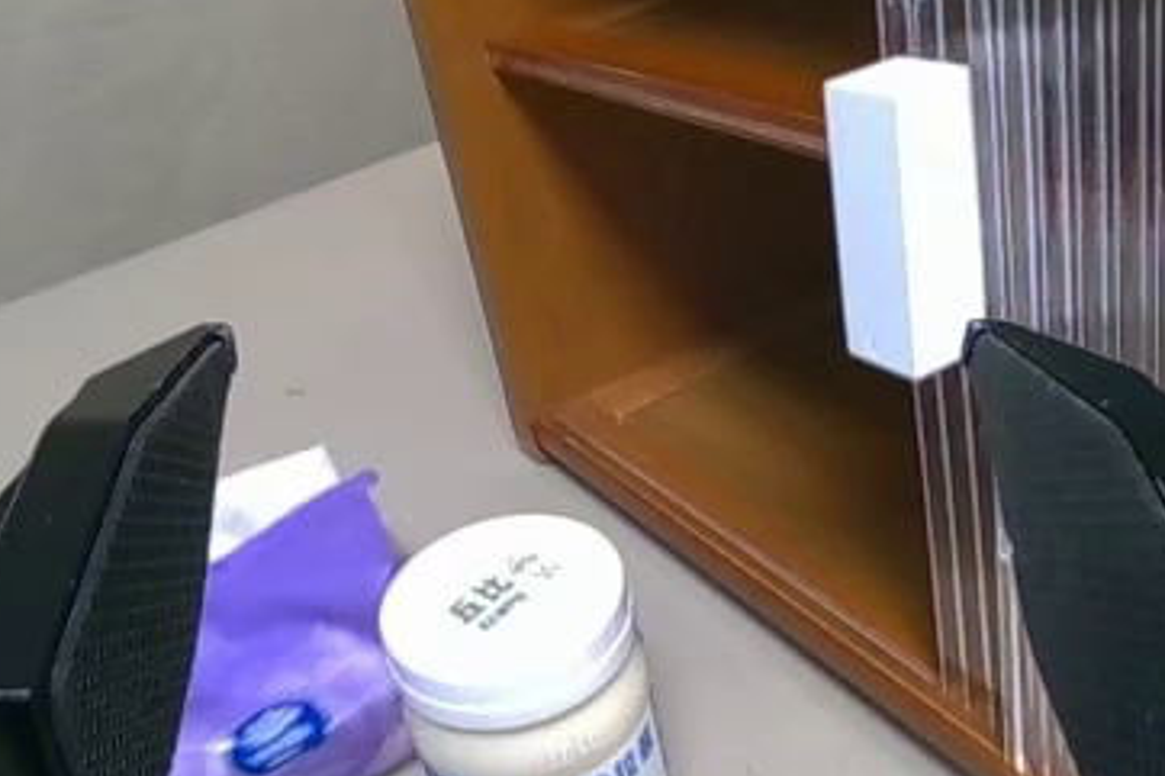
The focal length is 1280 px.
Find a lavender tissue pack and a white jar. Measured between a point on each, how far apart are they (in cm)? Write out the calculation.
Lavender tissue pack: at (291, 722), depth: about 31.4 cm
White jar: at (503, 619), depth: about 25.6 cm
Difference in the image plane: about 6.6 cm
Depth difference = 31.4 - 25.6 = 5.8 cm
Total distance = sqrt(difference in the image plane^2 + depth difference^2) = sqrt(6.6^2 + 5.8^2) = 8.8 cm
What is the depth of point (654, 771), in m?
0.27
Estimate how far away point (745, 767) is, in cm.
31.9
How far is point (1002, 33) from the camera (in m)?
0.21
